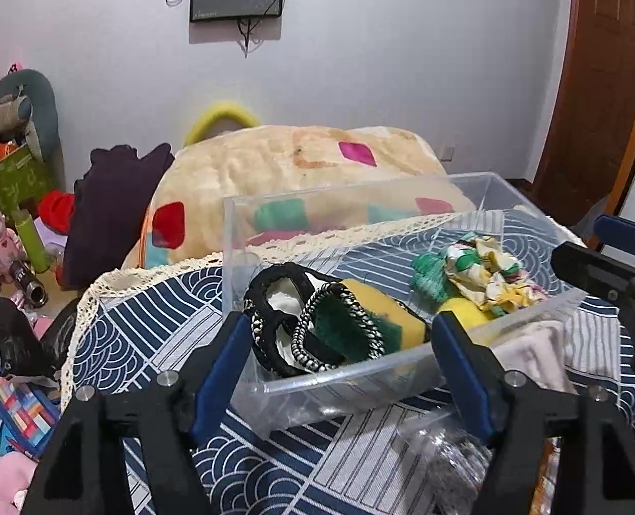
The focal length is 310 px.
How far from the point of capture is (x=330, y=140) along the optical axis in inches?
28.59

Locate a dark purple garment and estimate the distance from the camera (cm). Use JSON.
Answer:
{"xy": [110, 214], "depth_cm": 53.0}

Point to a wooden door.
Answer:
(600, 62)

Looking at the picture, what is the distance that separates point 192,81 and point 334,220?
130.6 centimetres

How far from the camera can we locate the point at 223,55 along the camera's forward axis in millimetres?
1123

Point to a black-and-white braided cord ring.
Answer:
[327,337]

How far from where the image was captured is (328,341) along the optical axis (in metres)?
0.18

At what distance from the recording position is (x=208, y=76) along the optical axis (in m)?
1.17

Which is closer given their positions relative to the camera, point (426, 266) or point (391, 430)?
point (391, 430)

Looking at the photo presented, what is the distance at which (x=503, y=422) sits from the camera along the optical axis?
0.06 meters

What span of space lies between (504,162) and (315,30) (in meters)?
1.59

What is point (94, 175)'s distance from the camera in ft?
1.84

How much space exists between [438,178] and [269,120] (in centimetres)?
130.5

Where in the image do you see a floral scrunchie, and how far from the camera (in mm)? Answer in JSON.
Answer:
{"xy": [484, 269], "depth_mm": 191}

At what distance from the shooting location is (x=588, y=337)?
0.19 metres

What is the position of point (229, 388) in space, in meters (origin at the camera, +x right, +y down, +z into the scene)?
(-0.029, 0.042, 0.091)

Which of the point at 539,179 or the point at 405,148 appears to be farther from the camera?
the point at 539,179

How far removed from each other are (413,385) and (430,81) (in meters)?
1.68

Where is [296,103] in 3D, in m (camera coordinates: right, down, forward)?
(-0.109, -0.728, 1.353)

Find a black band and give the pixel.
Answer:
(266, 284)

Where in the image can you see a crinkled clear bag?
(449, 466)

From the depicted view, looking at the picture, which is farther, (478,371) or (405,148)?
(405,148)

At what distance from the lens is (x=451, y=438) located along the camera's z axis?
0.14m
